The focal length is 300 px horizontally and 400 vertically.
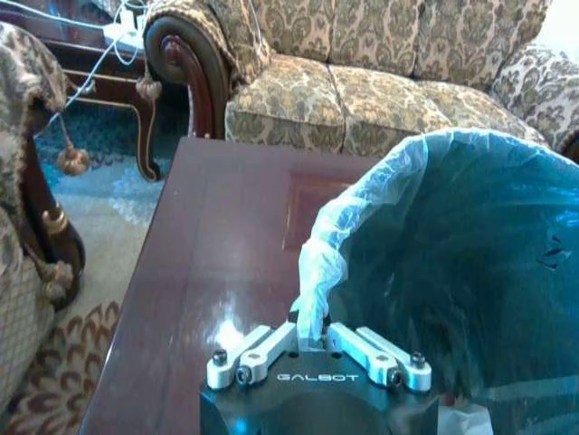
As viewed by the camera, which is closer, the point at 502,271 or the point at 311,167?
the point at 502,271

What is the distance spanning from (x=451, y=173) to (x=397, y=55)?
170.0cm

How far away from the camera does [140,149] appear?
1371 millimetres

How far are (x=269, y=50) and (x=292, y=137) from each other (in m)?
0.469

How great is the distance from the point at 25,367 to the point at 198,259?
696 mm

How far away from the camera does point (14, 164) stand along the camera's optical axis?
2.283ft

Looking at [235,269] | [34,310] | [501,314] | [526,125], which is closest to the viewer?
[501,314]

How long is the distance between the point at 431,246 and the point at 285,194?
1.678ft

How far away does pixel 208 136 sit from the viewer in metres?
1.260

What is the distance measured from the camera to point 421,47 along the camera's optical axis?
1706 mm

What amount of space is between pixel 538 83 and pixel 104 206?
2.269 m

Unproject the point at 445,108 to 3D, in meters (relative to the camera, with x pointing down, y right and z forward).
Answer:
(-0.434, 0.782, 1.518)

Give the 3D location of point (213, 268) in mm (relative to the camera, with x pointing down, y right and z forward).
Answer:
(71, -157, 560)

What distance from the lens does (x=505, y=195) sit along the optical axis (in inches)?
8.95

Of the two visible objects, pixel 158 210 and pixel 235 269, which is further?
pixel 158 210

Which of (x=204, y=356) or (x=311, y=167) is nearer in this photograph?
(x=204, y=356)

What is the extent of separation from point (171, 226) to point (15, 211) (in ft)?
1.484

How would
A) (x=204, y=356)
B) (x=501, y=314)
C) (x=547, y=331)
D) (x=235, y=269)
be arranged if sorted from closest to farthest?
(x=547, y=331)
(x=501, y=314)
(x=204, y=356)
(x=235, y=269)

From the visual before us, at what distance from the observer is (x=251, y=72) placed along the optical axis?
128.9 cm

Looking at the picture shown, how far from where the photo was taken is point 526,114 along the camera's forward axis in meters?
1.570

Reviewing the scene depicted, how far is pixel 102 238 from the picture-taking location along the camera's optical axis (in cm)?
121.9

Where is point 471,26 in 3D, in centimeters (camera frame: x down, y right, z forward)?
(-82.9, 101.2, 166.9)

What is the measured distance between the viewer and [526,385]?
0.834 ft
